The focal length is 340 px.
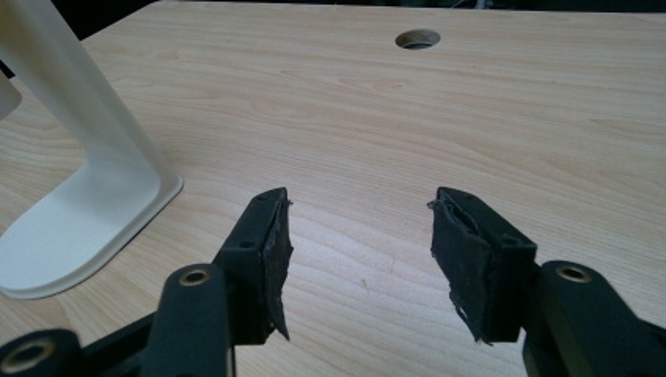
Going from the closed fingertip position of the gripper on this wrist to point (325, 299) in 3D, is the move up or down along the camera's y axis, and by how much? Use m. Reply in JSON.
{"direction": "down", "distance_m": 0.054}

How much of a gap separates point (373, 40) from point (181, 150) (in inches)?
9.80

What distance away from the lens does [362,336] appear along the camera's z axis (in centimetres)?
17.6

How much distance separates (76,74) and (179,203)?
10.8cm

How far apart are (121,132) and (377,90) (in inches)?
8.57

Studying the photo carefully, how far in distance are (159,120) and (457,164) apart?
0.296 meters

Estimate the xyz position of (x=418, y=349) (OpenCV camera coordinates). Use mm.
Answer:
(43, 79, 168)

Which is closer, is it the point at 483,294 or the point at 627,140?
the point at 483,294

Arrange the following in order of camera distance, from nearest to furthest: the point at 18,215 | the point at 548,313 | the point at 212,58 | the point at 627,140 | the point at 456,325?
the point at 548,313 < the point at 456,325 < the point at 627,140 < the point at 18,215 < the point at 212,58

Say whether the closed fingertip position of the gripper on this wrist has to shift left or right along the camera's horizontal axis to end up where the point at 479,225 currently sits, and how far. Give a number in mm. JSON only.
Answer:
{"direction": "right", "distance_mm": 25}

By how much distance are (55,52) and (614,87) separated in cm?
39.7

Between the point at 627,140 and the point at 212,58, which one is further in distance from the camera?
the point at 212,58

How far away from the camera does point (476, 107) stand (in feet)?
0.943

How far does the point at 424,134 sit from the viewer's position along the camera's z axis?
0.275 meters

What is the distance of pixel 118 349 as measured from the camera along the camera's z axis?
0.061 metres

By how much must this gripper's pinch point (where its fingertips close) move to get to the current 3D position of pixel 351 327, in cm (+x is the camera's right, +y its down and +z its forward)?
(0.1, 6.5, 6.8)

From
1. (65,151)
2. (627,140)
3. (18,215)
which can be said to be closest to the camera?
(627,140)

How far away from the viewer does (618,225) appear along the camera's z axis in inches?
7.77

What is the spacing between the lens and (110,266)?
9.15 inches

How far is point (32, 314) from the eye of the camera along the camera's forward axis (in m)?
0.216

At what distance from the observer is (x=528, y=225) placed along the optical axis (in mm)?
206

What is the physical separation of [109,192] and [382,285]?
0.224 meters

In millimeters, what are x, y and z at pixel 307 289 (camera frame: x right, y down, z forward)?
(-14, 59, 199)

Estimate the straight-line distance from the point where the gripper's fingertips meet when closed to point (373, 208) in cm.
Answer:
12.2

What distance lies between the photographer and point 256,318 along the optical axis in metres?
0.073

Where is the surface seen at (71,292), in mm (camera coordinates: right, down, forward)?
(-171, 68, 222)

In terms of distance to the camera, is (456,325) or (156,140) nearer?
(456,325)
